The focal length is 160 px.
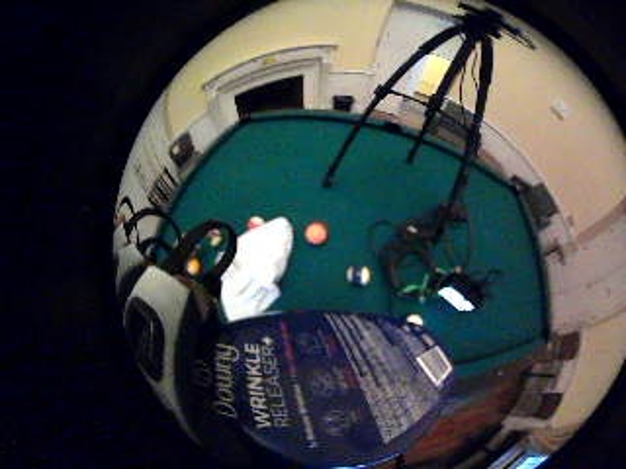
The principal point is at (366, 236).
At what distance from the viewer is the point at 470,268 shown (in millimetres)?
478

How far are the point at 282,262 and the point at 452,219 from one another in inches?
23.20

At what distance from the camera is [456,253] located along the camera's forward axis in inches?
19.71

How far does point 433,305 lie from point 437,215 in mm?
316

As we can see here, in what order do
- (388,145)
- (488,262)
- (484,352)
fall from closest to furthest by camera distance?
(484,352)
(488,262)
(388,145)

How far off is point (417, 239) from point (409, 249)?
0.045 metres

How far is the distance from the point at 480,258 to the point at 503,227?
1.016 feet

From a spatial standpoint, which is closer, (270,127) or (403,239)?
(403,239)

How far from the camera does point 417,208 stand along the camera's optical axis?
56.0 cm

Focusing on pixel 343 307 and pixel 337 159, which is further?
pixel 337 159

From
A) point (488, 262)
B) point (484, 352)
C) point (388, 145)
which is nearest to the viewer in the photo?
point (484, 352)

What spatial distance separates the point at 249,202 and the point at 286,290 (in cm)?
37.9

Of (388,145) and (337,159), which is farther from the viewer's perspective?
(388,145)

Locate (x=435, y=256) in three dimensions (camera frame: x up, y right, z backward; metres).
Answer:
(-0.065, 0.216, -0.479)

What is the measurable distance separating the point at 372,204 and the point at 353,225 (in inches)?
4.36

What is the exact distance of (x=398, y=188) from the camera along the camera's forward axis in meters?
0.595

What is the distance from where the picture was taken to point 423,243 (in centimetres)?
47.5

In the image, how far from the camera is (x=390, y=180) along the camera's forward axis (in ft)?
2.006

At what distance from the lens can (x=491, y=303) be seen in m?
0.423

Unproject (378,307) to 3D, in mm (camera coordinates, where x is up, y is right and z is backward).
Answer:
(-182, 29, -385)

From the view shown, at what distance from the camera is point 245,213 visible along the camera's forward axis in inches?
18.45

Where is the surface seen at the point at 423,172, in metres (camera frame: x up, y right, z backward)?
(0.292, 0.257, -0.668)

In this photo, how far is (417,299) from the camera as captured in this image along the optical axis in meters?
0.411
